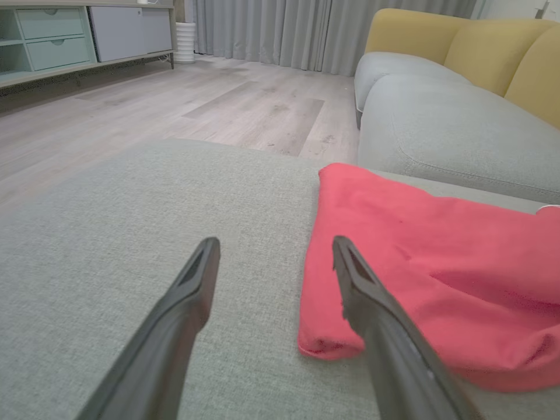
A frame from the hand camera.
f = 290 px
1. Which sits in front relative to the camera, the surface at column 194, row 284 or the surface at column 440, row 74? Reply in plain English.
In the depth comparison of the surface at column 194, row 284 and the surface at column 440, row 74, the closer one is the surface at column 194, row 284.
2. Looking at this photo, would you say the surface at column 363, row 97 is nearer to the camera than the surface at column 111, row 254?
nope
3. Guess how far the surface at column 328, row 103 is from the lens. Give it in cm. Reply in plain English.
The surface at column 328, row 103 appears at a camera distance of 221.7 centimetres.
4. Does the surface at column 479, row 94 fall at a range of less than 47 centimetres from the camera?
nope
